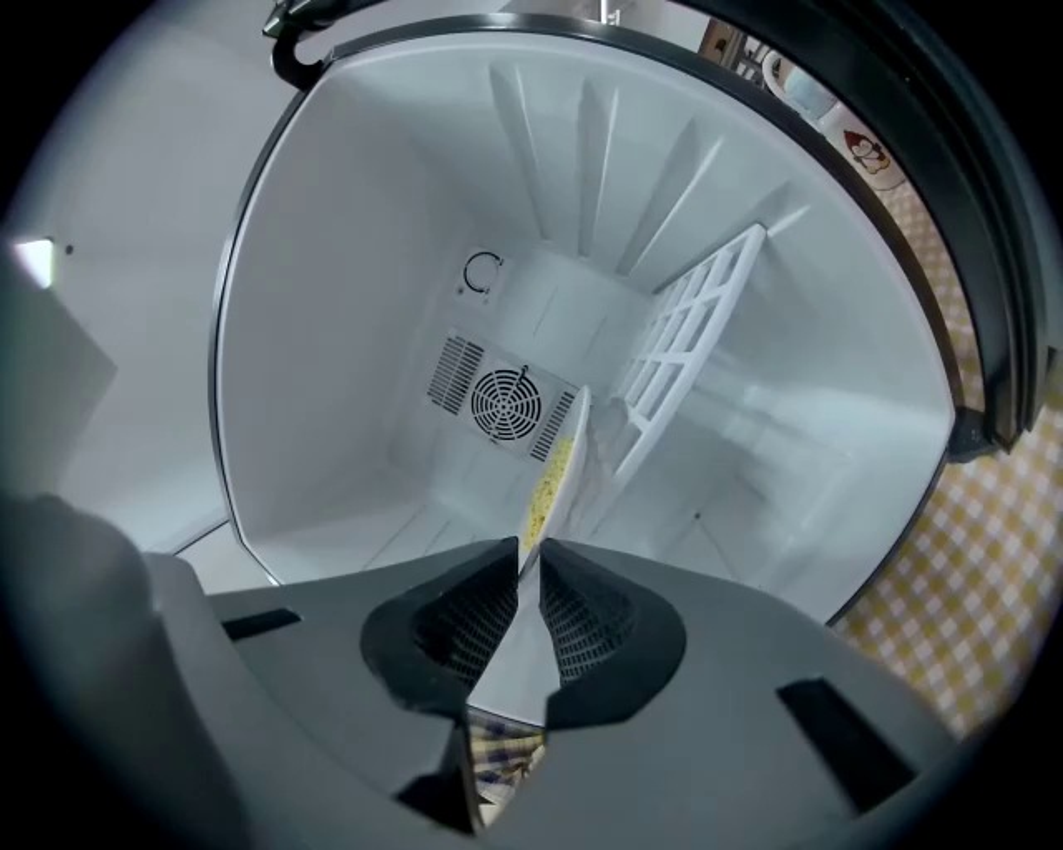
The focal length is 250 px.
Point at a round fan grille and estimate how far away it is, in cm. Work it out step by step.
Pixel: (507, 405)
Edge pixels: (470, 405), (540, 405)
Span in the image = 540 - 470 = 70 px
Physical span ≈ 8.2 cm
Depth = focal length · physical span / span in the image = 250 · 8.2 / 70 = 29.3 cm
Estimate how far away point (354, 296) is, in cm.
16.8
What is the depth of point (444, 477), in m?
0.323
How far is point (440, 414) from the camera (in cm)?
30.1
